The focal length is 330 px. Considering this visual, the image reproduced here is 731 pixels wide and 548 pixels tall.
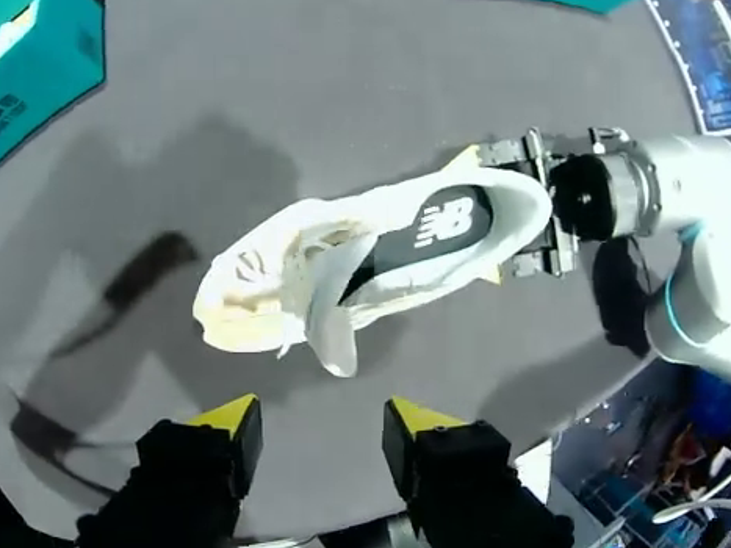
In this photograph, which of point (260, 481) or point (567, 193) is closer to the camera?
point (567, 193)

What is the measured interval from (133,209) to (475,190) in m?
0.32

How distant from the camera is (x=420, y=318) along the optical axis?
325mm

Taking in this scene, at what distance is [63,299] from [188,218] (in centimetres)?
19.1

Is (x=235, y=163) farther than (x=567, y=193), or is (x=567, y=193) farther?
(x=235, y=163)

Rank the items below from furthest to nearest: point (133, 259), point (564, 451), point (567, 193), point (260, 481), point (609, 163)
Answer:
point (564, 451) → point (260, 481) → point (133, 259) → point (567, 193) → point (609, 163)

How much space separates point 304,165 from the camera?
0.29 m

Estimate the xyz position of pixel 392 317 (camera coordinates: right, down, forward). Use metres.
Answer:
(0.026, 0.042, 0.320)

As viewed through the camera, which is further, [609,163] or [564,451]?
[564,451]

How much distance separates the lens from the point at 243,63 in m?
0.26

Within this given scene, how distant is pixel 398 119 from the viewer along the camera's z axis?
0.972ft

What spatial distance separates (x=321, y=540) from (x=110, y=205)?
0.82m

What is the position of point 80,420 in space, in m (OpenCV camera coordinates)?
(-0.354, 0.186, 0.270)

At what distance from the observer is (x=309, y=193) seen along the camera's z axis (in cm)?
29.2

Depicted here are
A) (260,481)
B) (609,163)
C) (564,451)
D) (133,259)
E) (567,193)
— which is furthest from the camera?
(564,451)

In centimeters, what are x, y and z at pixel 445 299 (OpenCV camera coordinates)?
(8.0, 2.6, 32.7)

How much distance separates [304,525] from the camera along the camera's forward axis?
0.34 metres

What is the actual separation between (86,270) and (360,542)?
80.7 centimetres

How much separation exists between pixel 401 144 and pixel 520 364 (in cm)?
27.9

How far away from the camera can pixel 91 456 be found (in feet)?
0.90

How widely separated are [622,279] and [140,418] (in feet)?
2.13

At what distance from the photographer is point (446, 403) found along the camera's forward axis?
13.52 inches

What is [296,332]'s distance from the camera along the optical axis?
243mm
